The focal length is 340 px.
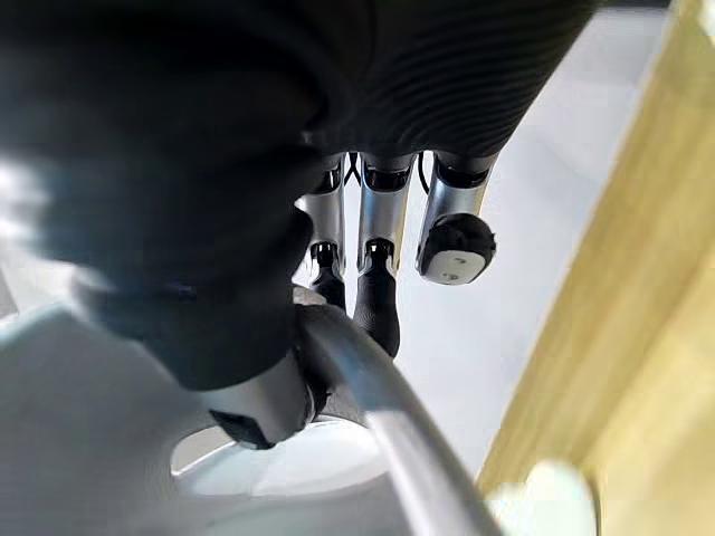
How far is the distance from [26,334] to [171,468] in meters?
0.049

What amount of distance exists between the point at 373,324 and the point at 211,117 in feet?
0.374

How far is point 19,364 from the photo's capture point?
0.250ft

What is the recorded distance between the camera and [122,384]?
0.266 feet

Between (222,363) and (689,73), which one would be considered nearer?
(222,363)

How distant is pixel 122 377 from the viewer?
0.264 feet

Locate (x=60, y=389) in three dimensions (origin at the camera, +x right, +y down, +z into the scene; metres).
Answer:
(-0.067, 0.025, 0.078)

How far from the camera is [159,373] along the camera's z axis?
3.20 inches

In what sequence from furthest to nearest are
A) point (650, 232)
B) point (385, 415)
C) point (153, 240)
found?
point (650, 232) → point (385, 415) → point (153, 240)

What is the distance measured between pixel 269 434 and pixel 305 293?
0.131ft

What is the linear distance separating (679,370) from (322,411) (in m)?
0.211

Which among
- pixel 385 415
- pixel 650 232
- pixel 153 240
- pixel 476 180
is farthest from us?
pixel 650 232

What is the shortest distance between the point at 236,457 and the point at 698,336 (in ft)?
0.757

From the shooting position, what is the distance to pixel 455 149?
0.278ft

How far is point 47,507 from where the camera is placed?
0.262ft

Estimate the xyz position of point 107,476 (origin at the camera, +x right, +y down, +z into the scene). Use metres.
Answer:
(-0.062, 0.051, 0.087)

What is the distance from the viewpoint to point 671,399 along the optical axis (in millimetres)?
177

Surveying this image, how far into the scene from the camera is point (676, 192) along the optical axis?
0.705ft

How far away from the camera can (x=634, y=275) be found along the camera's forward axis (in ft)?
0.789

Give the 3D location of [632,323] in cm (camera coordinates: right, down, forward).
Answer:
(21.4, 3.2, 24.9)

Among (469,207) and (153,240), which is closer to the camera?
(153,240)

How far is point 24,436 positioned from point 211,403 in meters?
0.052

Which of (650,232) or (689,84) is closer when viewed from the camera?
(689,84)
